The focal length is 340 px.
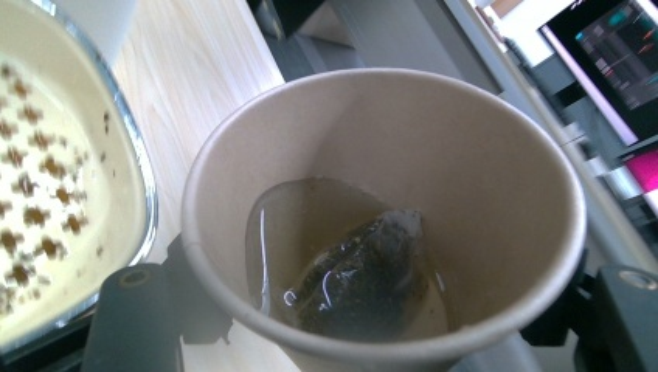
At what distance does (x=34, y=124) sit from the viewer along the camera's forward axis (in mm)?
136

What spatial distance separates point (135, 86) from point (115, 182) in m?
0.20

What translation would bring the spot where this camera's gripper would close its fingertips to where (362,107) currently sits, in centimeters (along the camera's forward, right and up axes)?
(2.7, 0.5, 3.9)

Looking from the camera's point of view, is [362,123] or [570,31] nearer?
[362,123]

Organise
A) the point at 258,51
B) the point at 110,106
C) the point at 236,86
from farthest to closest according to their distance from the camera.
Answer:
the point at 258,51 > the point at 236,86 > the point at 110,106

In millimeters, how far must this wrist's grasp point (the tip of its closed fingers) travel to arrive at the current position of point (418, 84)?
55

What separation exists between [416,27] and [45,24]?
1530mm

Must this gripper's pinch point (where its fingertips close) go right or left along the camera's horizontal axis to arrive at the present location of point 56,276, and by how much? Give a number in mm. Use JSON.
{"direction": "left", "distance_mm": 104}

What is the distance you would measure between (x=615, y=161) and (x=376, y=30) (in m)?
1.18

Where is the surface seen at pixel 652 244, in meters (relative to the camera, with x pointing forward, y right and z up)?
(1.261, 1.218, -0.221)

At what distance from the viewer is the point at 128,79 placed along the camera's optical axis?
0.29 metres

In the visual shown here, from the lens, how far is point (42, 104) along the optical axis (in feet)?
0.46

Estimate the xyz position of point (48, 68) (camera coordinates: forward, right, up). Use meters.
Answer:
(0.141, -0.118, 0.049)

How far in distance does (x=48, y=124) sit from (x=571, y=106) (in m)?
1.80

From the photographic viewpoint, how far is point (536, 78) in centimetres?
144.0

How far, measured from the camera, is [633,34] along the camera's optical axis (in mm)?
1318

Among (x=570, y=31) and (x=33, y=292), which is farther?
(x=570, y=31)

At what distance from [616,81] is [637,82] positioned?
62 millimetres

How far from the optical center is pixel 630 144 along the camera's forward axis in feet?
4.48

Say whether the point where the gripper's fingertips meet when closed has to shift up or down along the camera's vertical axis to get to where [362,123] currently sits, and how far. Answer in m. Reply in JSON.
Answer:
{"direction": "up", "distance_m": 0.033}

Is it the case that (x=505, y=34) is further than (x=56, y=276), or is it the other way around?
(x=505, y=34)

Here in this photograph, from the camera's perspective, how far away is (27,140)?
0.432 feet

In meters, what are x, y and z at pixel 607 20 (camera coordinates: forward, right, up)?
(1.355, 1.128, 0.666)

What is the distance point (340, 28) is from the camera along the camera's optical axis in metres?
1.94

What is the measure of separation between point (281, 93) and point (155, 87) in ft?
0.79

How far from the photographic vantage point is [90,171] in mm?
140

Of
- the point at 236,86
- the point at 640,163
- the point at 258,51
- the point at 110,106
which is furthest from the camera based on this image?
the point at 640,163
